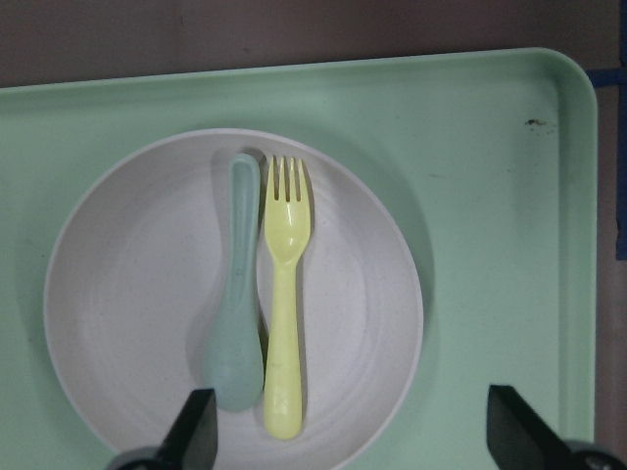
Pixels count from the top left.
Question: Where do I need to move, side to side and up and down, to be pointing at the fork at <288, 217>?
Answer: 2.7 cm to the left, then 5.9 cm up

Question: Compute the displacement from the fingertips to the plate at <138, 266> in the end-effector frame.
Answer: 11.3 cm to the left, then 3.0 cm up, then 9.9 cm forward

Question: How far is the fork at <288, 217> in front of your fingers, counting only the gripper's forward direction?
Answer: 9.1 cm

